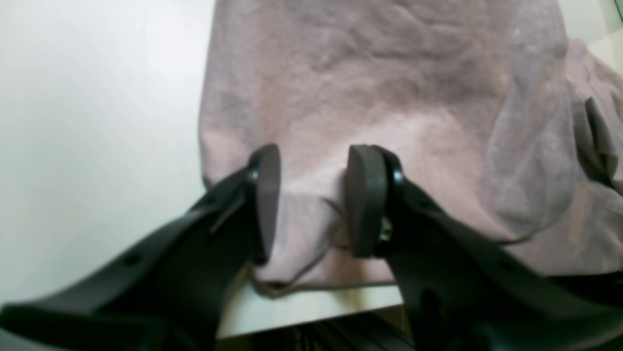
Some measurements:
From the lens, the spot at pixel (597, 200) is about 0.218 m away.
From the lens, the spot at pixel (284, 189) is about 0.114 m away.
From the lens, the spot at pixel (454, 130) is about 0.146 m away.
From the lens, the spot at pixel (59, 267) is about 0.084 m away.
